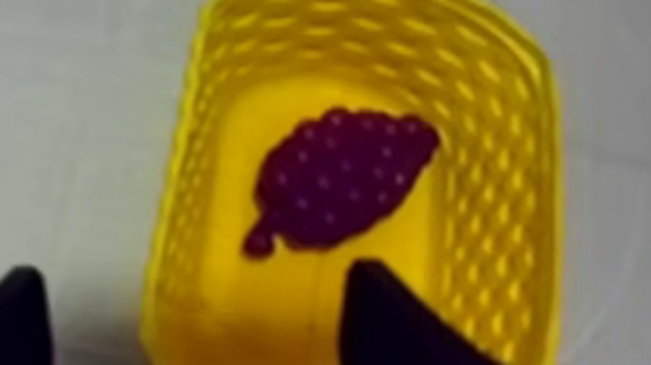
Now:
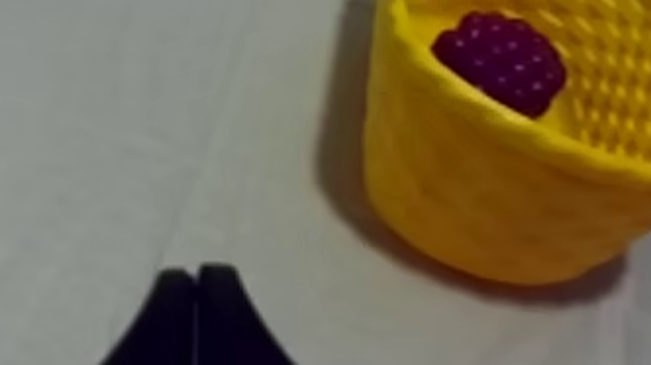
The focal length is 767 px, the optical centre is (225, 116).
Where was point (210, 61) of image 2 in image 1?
[42, 207]
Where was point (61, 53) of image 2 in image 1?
out of view
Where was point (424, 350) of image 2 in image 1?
out of view
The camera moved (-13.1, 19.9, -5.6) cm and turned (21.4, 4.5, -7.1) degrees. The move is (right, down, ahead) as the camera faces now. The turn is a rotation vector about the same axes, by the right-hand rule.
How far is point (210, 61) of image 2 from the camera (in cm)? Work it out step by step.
Match in image 1: (42, 207)
Lens distortion: small
Without the rotation = (42, 207) rotated by (-21.4, -4.5, 7.1) degrees = (-81, 500)
Parallax in y = 500 - 61 = 439 px
Pixels from centre = 500 - 116 = 384 px
Depth = (focal length * move down - pixels from centre * move ahead) / parallax = (767 * 19.9 - 384 * (-5.6)) / 439 = (15263.3 - (-2150.4)) / 439 = 17413.7 / 439 = 39.7 cm
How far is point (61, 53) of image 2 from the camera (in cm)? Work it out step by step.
Match in image 1: out of view, so can't triangulate
Depth by eye ~ 37.4 cm
